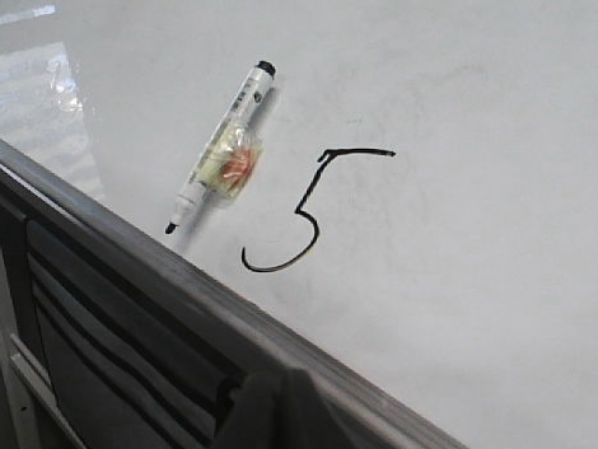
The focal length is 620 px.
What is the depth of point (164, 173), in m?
0.465
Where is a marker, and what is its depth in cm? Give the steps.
Position in the image: (257, 83)
Edges: (168, 233), (269, 64)
Size in pixels = sqrt((269 - 168)^2 + (233 - 64)^2) = 197 px
Real size: about 13.1 cm
Depth = focal length * real size / size in pixels = 620 * 13.1 / 197 = 41.2 cm
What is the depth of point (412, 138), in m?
0.348
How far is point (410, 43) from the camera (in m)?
0.374
